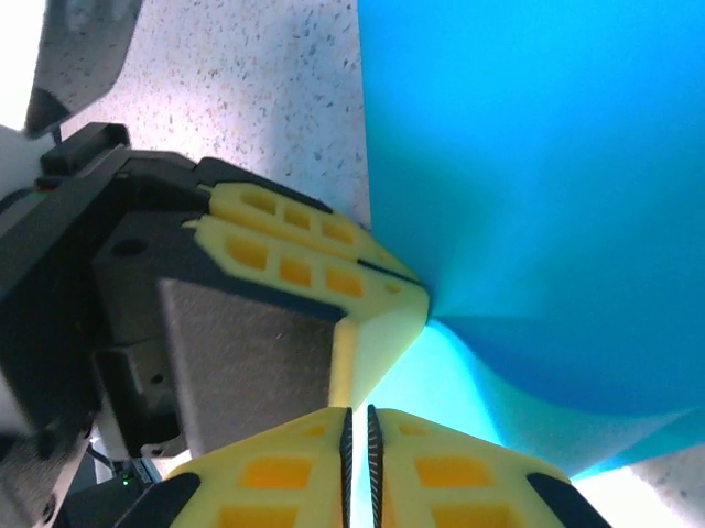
How far off is the spot at [432, 144] from whoever took this picture, in cm? 11.2 centimetres
Tell me how far into the scene the spot at [479, 465] sits, measured from the camera. Give it in cm. 6.6 centimetres
the spot at [562, 430] vs the spot at [167, 484], which is further away the spot at [562, 430]
I'm checking: the spot at [307, 369] further than 20 centimetres from the camera? Return a boolean. false
